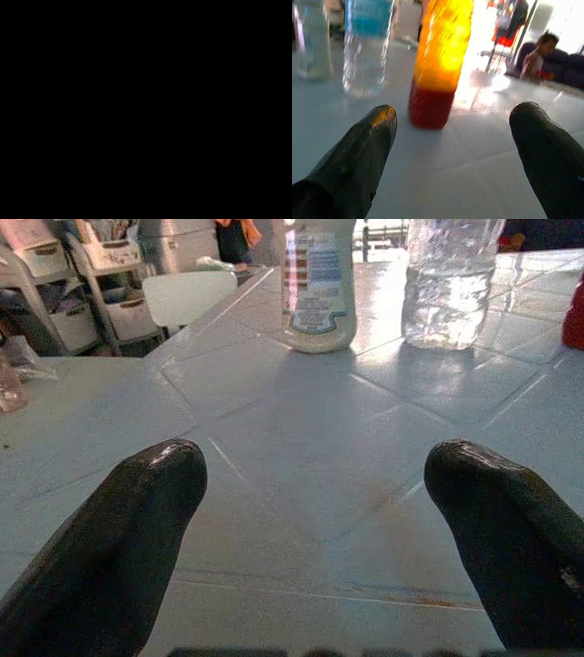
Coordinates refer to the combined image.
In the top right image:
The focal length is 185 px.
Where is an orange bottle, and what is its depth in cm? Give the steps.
Location: (440, 60)
Opposite edges: (416, 59), (462, 67)
Size in the image = sqrt((462 - 416)^2 + (67 - 59)^2) = 47 px
Actual size: about 5.6 cm
Depth = focal length * actual size / size in the image = 185 * 5.6 / 47 = 22.0 cm
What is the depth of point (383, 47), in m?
0.269
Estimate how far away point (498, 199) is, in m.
0.171
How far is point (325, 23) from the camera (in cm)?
28.5
